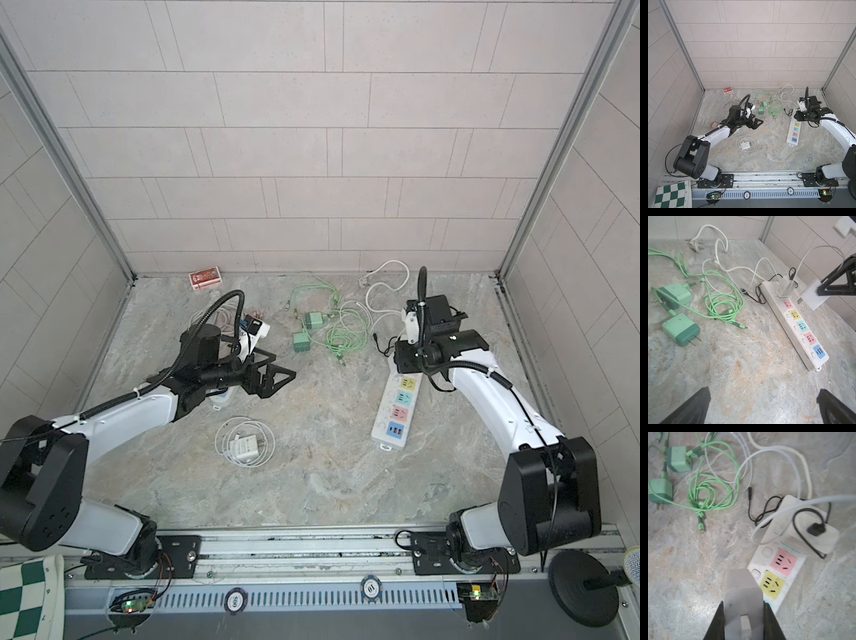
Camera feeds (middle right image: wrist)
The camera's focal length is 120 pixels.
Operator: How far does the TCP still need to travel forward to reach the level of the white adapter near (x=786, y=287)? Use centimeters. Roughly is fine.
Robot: Roughly 31 centimeters ahead of the tips.
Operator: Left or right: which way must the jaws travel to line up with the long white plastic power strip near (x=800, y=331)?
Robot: Right, that's it.
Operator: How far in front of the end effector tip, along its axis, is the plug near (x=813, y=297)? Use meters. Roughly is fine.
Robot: Roughly 0.21 meters.
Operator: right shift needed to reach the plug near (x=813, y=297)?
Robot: Yes
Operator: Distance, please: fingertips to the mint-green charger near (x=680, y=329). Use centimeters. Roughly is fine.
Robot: It measures 19 centimeters.
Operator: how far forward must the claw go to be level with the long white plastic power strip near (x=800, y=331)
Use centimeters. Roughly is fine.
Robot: Roughly 24 centimeters.
